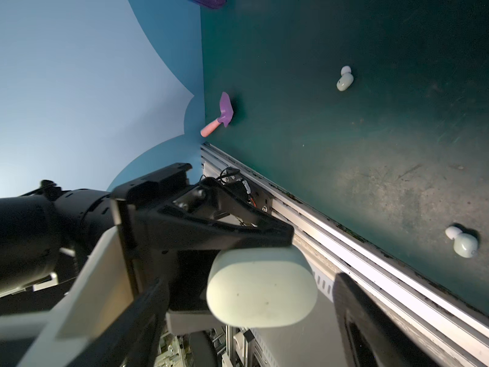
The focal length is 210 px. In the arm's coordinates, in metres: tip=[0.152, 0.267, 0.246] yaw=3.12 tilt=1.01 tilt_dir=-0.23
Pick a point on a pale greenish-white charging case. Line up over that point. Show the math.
Pale greenish-white charging case: pixel (260, 285)
Where the gripper would land: (277, 277)
Gap right in the image: about -0.005 m
Gap up in the image: about -0.005 m
Image right, in the arm's axes = (cos(yaw), sin(yaw)) = (cos(3.12), sin(3.12)) = (-1.000, 0.022)
Image up, in the arm's axes = (-sin(yaw), cos(yaw)) = (-0.022, -1.000)
Move = gap right * image right + gap up * image up = -0.005 * (-1.000, 0.022) + (-0.005) * (-0.022, -1.000) = (0.005, 0.005) m
Target = tip + move = (0.152, 0.267) + (0.005, 0.005) = (0.157, 0.272) m
Length of the move = sqrt(0.005^2 + 0.005^2) = 0.007 m
Lined up before the move (within 0.02 m)? 0.007 < 0.02, so yes
